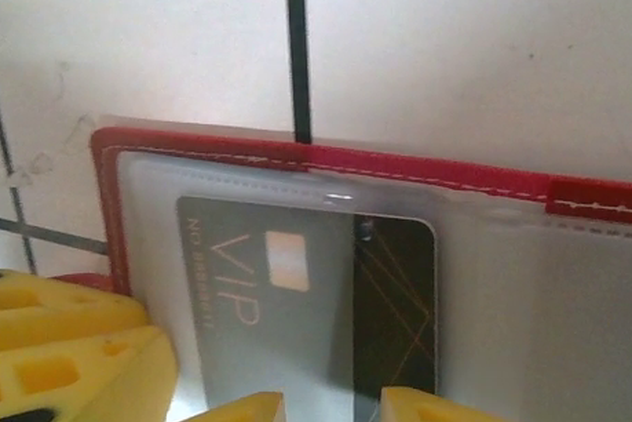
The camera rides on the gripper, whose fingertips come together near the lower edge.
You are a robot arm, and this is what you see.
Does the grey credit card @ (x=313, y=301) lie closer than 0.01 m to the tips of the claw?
No.

